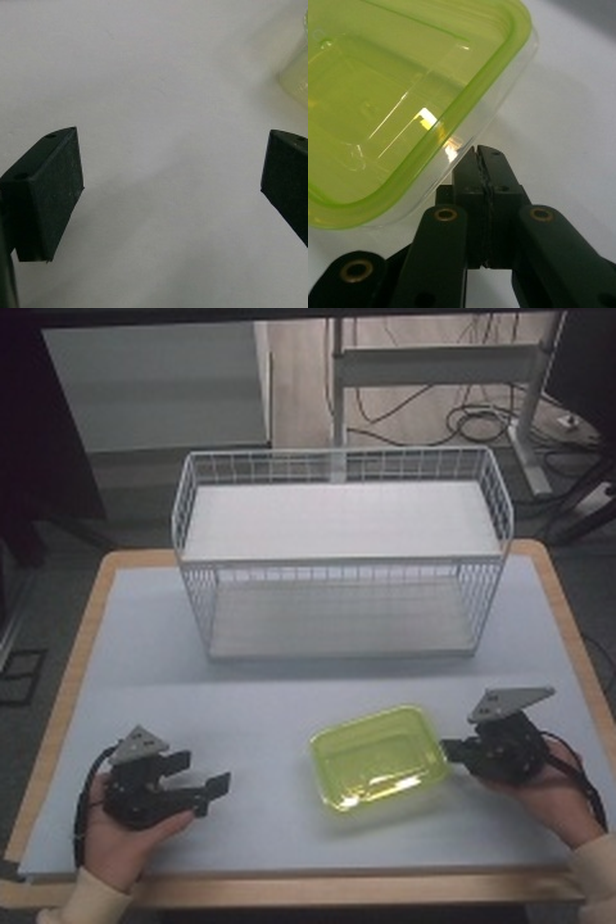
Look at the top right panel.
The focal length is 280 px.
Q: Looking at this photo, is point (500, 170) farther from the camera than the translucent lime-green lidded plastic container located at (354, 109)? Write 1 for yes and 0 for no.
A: 0
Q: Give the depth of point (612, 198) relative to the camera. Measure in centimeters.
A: 13.3 centimeters.
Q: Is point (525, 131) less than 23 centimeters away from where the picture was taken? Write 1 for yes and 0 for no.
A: 1
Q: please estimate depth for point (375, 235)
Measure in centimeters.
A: 11.3 centimeters.
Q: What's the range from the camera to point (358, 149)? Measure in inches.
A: 5.9 inches.
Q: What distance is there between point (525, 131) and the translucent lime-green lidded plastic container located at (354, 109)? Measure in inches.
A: 4.0 inches.
